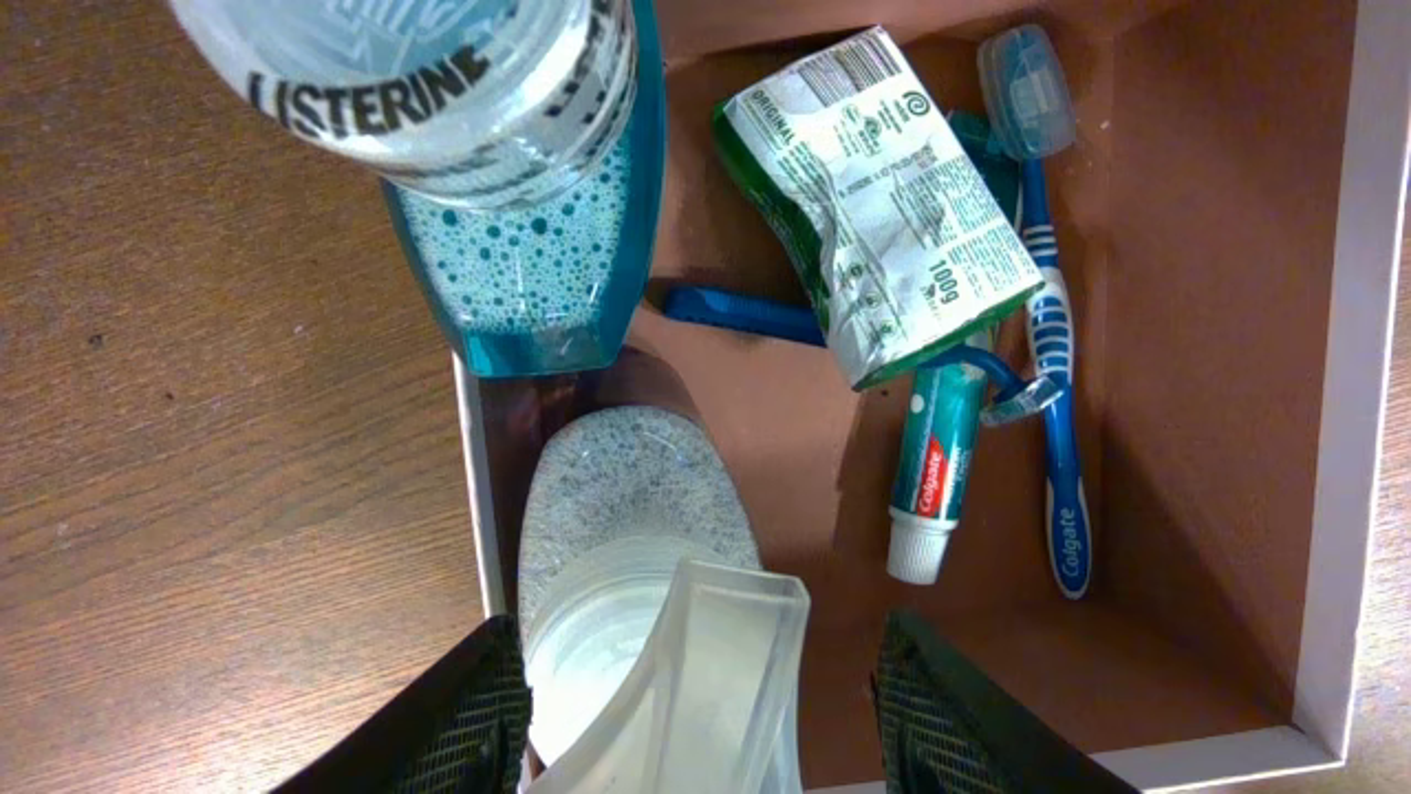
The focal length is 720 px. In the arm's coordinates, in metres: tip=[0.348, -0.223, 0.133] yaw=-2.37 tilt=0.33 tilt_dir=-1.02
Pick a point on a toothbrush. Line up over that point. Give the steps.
Toothbrush: pixel (1050, 309)
Spot straight below the gripper: (673, 442)
Gap right in the image ~ 0.117 m
Gap up in the image ~ 0.044 m
Image right, in the arm's axes = (cos(yaw), sin(yaw)) = (cos(-2.37), sin(-2.37)) = (-0.717, -0.697)
Image up, in the arm's axes = (-sin(yaw), cos(yaw)) = (0.697, -0.717)
Move = gap right * image right + gap up * image up = 0.117 * (-0.717, -0.697) + 0.044 * (0.697, -0.717) = (-0.053, -0.113) m
Goal = tip + move = (0.348, -0.223) + (-0.053, -0.113) = (0.295, -0.336) m
Length of the move = sqrt((-0.053)**2 + (-0.113)**2) = 0.125 m
Already lined up (within 0.02 m)? 0.125 >= 0.02, so no
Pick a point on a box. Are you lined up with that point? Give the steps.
Box: pixel (1226, 184)
Spot straight below the gripper: (673, 442)
Gap right in the image ~ 0.146 m
Gap up in the image ~ 0.078 m
Image right, in the arm's axes = (cos(yaw), sin(yaw)) = (cos(-2.37), sin(-2.37)) = (-0.717, -0.697)
Image up, in the arm's axes = (-sin(yaw), cos(yaw)) = (0.697, -0.717)
Move = gap right * image right + gap up * image up = 0.146 * (-0.717, -0.697) + 0.078 * (0.697, -0.717) = (-0.050, -0.158) m
Goal = tip + move = (0.348, -0.223) + (-0.050, -0.158) = (0.298, -0.381) m
Length of the move = sqrt((-0.050)**2 + (-0.158)**2) = 0.166 m
Lined up (within 0.02 m)? 0.166 >= 0.02, so no
